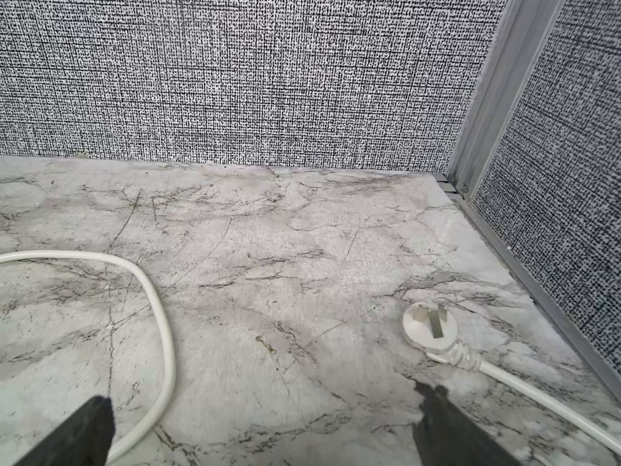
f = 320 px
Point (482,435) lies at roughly 7.9 centimeters from the camera.
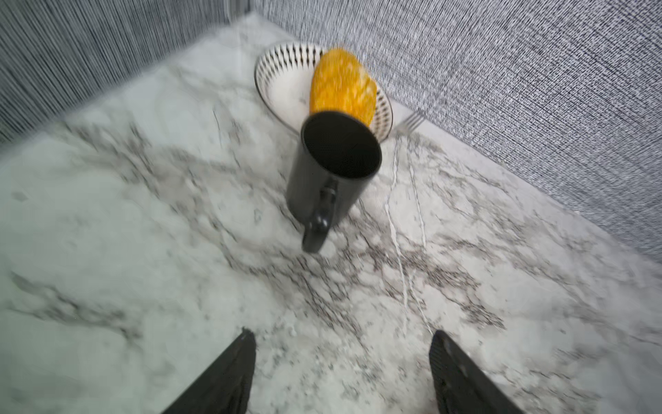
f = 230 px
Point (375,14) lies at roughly 39.5 centimeters from the camera.
